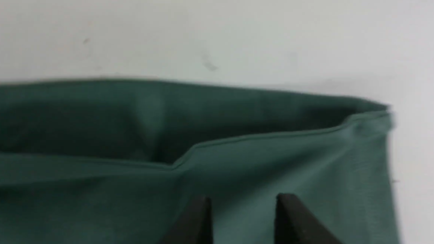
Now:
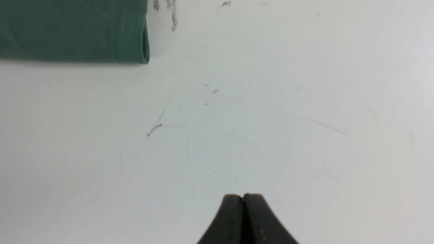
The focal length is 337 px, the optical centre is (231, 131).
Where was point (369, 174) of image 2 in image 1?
out of view
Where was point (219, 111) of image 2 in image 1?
out of view
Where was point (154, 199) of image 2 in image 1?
out of view
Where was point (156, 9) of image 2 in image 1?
out of view
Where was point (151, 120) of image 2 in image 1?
out of view
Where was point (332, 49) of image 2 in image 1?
out of view
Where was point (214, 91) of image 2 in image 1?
out of view
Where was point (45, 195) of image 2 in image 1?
out of view
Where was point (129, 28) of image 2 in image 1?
out of view
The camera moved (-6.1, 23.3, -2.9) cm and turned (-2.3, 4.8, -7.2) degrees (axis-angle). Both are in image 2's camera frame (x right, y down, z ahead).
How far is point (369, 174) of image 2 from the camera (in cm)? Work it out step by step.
In image 1: out of view, so can't triangulate
Depth ≈ 28.1 cm
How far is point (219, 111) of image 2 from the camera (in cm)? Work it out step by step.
In image 1: out of view, so can't triangulate
Depth ≈ 29.8 cm
